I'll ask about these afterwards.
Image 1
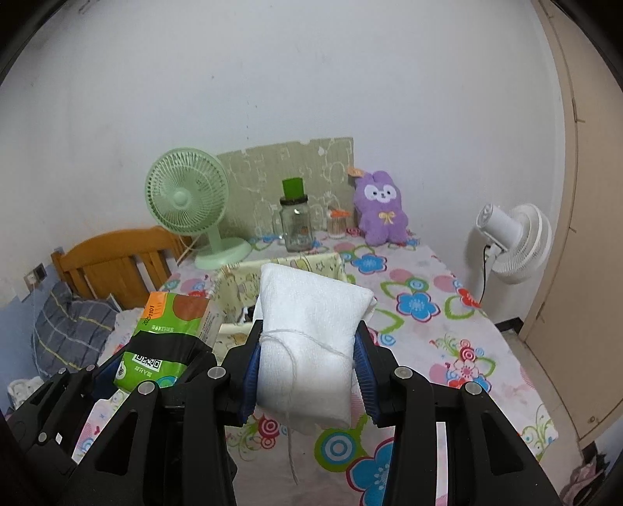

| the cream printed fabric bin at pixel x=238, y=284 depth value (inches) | 15.6 |
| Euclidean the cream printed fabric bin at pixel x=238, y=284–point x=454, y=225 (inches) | 29.4 |
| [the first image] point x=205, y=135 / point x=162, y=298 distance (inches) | 25.6 |
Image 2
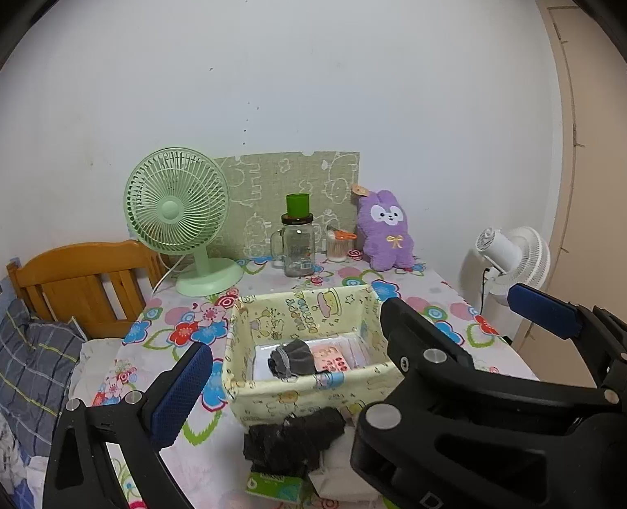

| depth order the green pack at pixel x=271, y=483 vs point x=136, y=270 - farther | point x=136, y=270 |
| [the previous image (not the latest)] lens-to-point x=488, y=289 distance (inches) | 35.4 |
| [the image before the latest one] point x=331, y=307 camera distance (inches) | 4.5 |
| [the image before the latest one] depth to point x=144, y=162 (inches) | 23.7 |
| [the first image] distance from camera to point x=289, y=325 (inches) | 4.2 |
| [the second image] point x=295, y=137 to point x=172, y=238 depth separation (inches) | 6.7 |
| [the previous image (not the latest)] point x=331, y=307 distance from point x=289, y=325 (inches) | 0.9 |
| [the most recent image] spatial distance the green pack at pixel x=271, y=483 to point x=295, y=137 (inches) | 26.3 |
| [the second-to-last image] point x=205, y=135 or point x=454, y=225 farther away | point x=454, y=225 |
